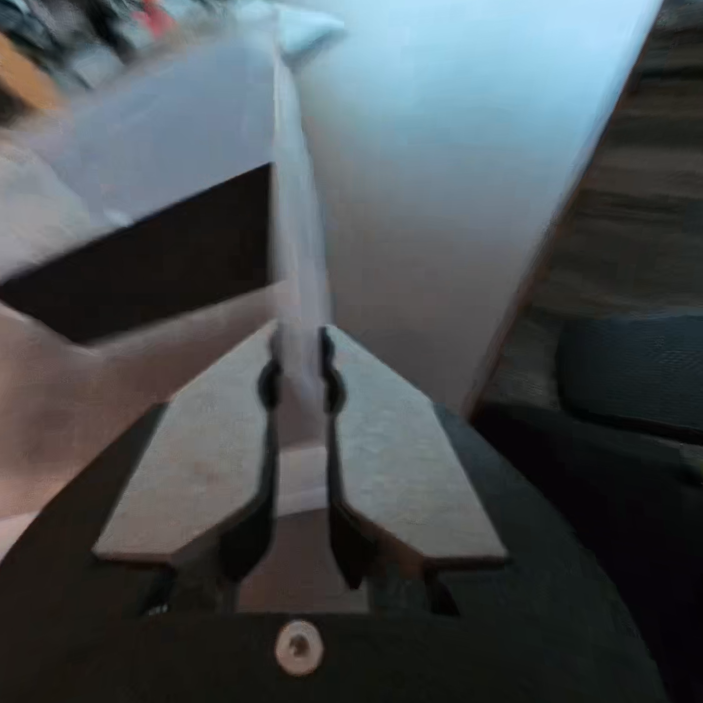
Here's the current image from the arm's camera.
pixel [611, 257] depth - 1140 mm
estimated depth of pixel [359, 340] - 238 mm
pixel [323, 17] z distance from camera - 500 mm
pixel [102, 561] depth (from camera) - 58 mm
